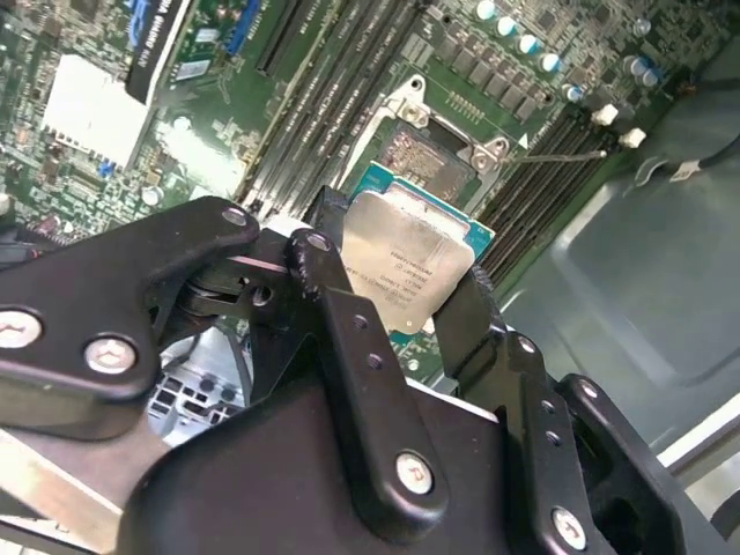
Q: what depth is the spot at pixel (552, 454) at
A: 83 mm.
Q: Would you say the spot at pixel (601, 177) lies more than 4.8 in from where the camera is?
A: Yes.
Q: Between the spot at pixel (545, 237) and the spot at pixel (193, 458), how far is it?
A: 255 mm.
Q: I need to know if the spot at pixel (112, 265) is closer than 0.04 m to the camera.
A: No.
